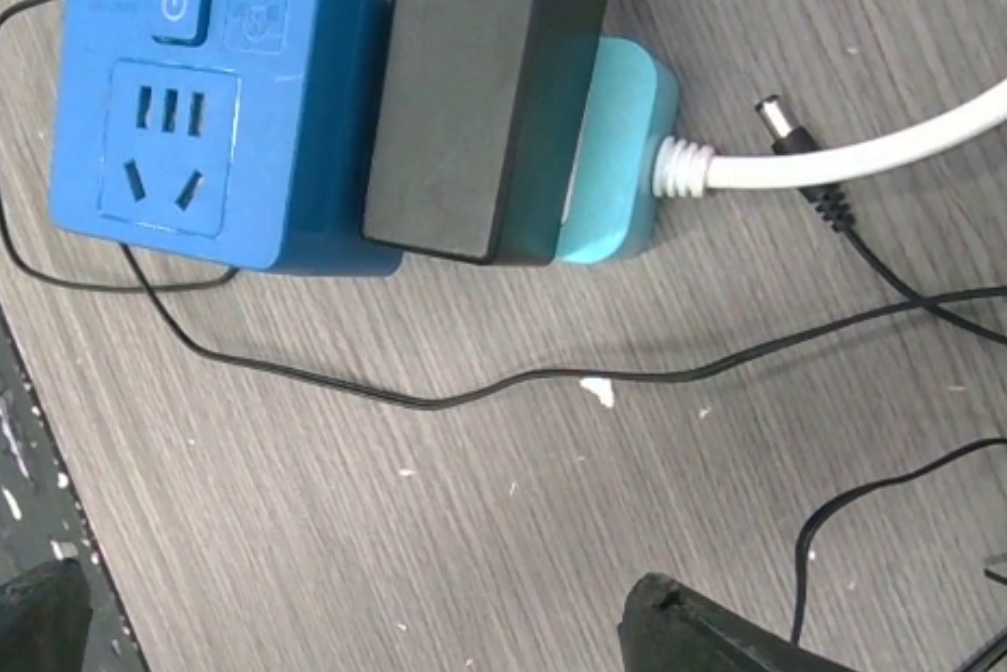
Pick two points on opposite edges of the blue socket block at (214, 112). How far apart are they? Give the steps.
Physical size ≈ 6.6 cm
Endpoints: (57, 112), (377, 112)
Size in the image = 377 - 57 = 320 px
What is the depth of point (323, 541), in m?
0.30
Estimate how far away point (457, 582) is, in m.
0.28
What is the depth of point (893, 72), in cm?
20.5
